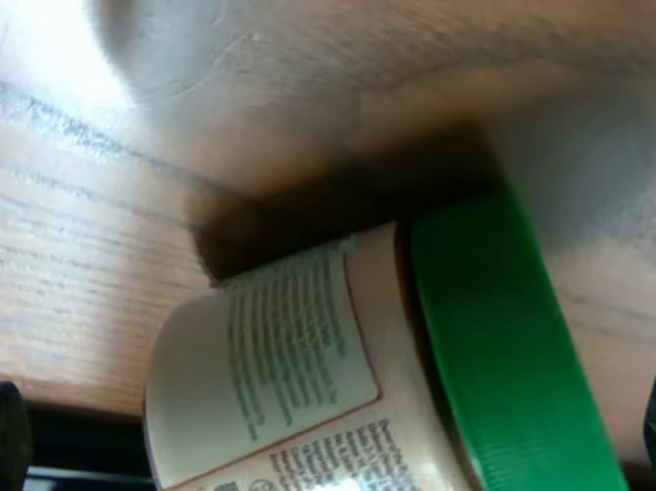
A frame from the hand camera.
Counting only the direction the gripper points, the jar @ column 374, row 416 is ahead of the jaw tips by 0.013 m.
